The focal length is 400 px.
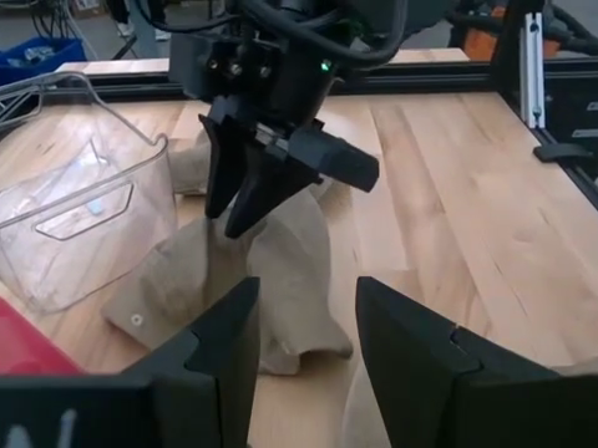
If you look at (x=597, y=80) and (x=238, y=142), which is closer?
(x=238, y=142)

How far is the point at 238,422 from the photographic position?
0.075 m

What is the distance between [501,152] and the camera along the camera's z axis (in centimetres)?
52.0

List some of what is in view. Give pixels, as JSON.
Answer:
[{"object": "tan hat", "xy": [244, 269]}]

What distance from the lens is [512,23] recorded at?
1.946 feet

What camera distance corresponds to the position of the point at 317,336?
10.65 inches

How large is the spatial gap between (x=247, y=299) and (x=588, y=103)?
76.0 centimetres

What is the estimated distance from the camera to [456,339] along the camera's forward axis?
0.071 meters

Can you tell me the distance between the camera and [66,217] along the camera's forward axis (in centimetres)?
29.5

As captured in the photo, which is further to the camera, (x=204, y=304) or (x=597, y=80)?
(x=597, y=80)

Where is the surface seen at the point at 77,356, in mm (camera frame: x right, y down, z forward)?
(-175, 105, 304)

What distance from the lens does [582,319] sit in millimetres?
334

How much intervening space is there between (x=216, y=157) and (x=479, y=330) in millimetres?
248

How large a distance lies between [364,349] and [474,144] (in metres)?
0.503

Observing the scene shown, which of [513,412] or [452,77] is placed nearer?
[513,412]

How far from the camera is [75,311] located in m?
0.337

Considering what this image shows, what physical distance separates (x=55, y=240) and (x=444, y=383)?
0.316m

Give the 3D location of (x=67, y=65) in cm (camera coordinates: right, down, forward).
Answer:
(-46.1, -31.7, 77.3)
